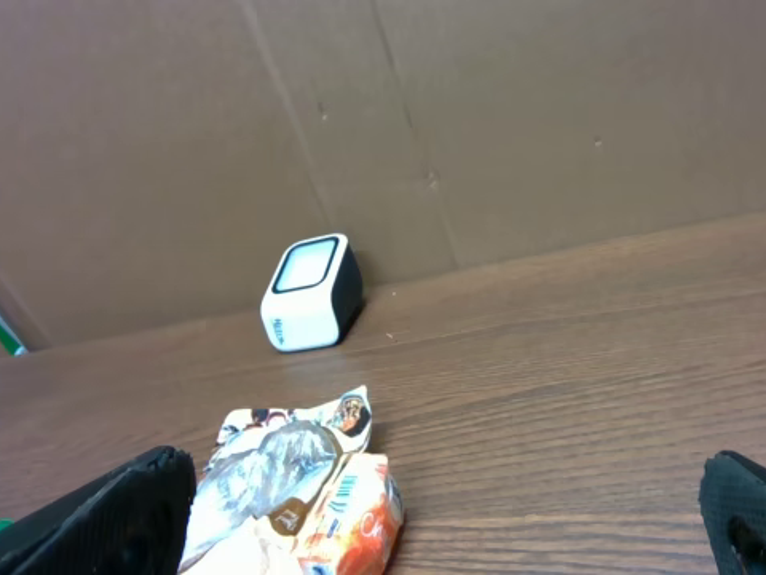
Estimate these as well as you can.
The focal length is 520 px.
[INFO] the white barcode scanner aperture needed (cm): 11.7
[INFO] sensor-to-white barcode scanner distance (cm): 55.6
